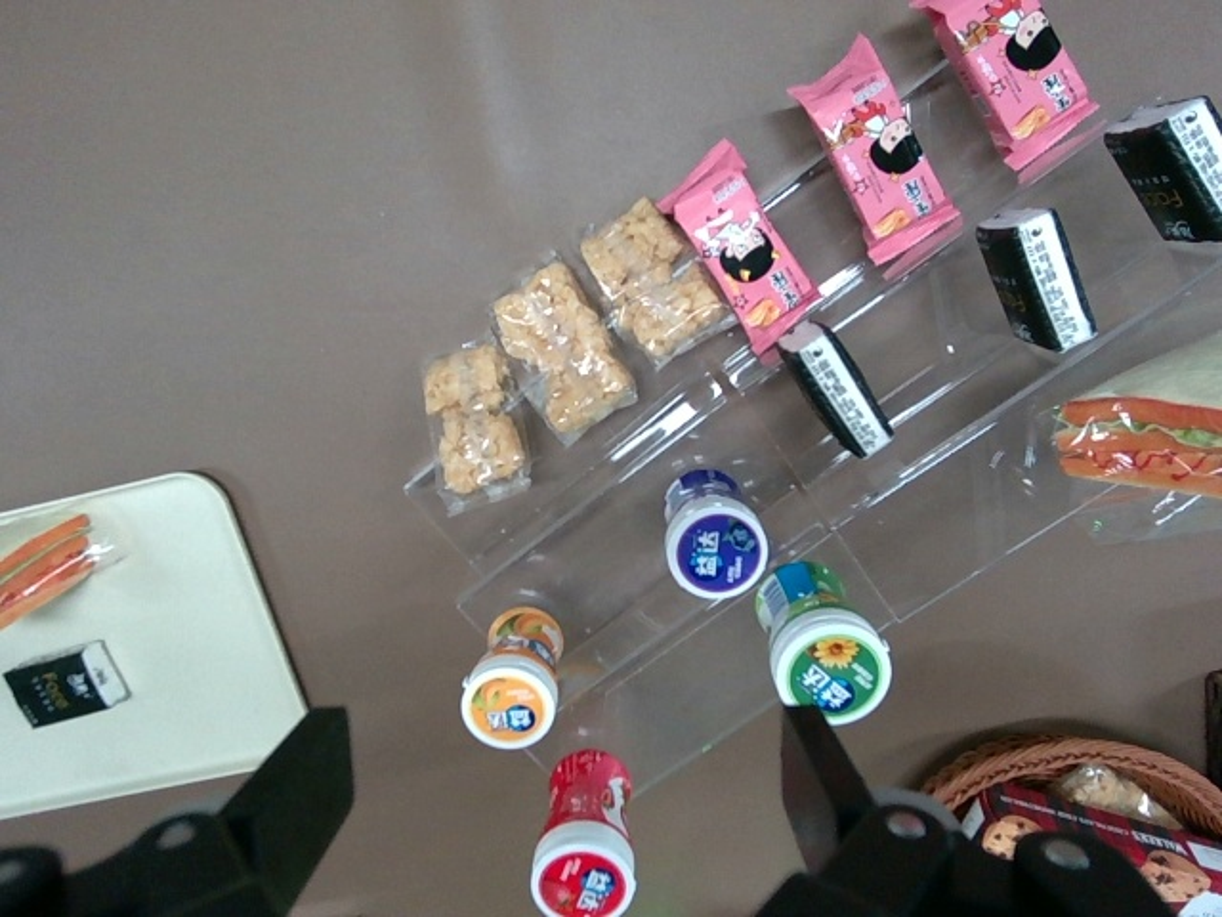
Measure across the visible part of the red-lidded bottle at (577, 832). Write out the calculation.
Physical span ≈ 4.5 cm
Opposite edges: (543, 832), (627, 832)
Span in the image = 627 - 543 = 84 px
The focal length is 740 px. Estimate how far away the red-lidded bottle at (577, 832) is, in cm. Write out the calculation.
Depth = focal length * physical span / span in the image = 740 * 4.5 / 84 = 39.6 cm
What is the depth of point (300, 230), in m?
0.526
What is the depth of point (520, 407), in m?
0.522
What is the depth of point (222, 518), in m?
0.581
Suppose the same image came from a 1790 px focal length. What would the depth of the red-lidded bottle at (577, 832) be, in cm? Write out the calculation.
Depth = focal length * physical span / span in the image = 1790 * 4.5 / 84 = 95.9 cm
